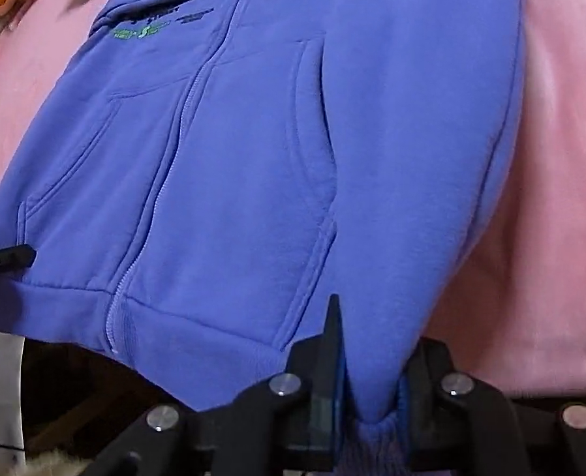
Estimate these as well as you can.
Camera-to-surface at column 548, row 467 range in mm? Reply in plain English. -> Looks like 60 mm.
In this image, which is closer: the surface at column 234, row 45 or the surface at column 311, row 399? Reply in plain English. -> The surface at column 311, row 399 is in front.
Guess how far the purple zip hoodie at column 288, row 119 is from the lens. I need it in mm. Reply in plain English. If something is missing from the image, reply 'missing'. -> About 187 mm from the camera.
